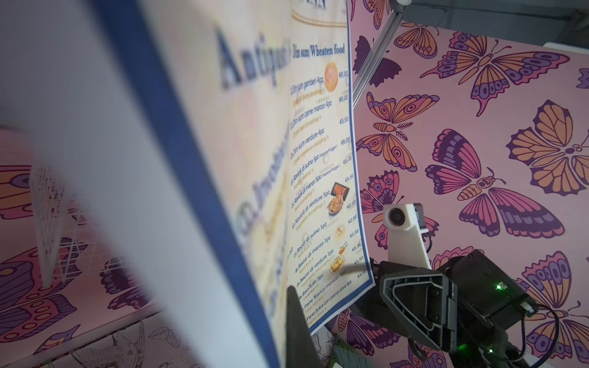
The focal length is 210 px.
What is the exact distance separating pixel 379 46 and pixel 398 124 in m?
0.250

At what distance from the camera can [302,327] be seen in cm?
6.9

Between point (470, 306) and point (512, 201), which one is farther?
point (512, 201)

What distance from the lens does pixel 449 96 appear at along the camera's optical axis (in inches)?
23.10

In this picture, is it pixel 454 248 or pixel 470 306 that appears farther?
pixel 454 248

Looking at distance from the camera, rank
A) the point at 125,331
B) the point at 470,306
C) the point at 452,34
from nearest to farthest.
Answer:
the point at 470,306
the point at 125,331
the point at 452,34

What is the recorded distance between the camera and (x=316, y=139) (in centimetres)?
14.7

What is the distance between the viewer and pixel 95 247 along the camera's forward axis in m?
0.350

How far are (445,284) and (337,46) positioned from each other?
0.775ft

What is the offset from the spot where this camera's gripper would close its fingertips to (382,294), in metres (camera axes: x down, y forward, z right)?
(0.044, 0.087, 0.086)

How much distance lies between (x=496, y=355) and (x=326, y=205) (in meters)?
0.274

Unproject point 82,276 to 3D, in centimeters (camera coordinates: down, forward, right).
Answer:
(15.4, 35.4, -34.7)

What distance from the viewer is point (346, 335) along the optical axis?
0.684m

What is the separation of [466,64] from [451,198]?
1.153 feet

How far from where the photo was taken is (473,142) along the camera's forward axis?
551 millimetres

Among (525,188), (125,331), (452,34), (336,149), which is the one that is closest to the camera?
(336,149)

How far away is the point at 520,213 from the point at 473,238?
0.109 meters

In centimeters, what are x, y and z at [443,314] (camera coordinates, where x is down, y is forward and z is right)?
(12.2, 20.1, 15.5)

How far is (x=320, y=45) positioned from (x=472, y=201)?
643 mm

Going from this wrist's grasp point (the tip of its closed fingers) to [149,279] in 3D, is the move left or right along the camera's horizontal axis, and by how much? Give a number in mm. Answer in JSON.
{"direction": "left", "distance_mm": 23}

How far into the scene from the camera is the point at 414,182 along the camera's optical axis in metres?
0.617

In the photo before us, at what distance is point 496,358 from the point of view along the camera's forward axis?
0.238 metres

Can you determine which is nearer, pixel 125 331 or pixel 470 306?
pixel 470 306

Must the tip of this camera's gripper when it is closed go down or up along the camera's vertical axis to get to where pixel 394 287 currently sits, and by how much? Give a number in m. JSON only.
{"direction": "down", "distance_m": 0.045}

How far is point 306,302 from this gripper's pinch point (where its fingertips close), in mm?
108

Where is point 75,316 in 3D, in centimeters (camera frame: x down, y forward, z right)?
(23.4, 37.8, -38.4)

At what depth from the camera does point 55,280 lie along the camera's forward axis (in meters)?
0.327
